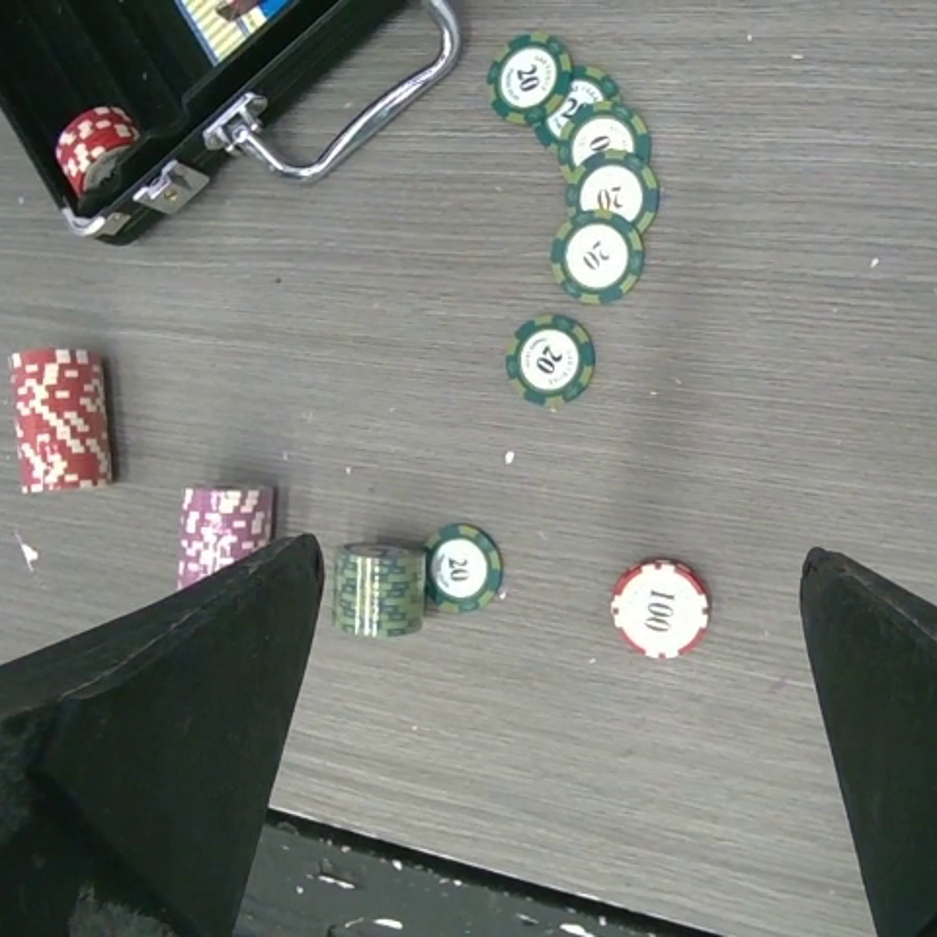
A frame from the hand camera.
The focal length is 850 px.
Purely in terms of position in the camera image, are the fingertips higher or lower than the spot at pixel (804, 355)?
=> Lower
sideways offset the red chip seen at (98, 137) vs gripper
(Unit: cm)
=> left: 21.2
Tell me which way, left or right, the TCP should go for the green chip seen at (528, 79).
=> left
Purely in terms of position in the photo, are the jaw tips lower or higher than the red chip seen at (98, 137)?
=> Lower
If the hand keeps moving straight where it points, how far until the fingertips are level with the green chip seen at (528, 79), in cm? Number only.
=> 28.5
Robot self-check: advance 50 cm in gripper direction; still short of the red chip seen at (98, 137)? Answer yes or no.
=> No
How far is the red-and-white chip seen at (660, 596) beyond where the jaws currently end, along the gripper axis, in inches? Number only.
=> 4.1
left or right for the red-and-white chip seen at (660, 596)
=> right
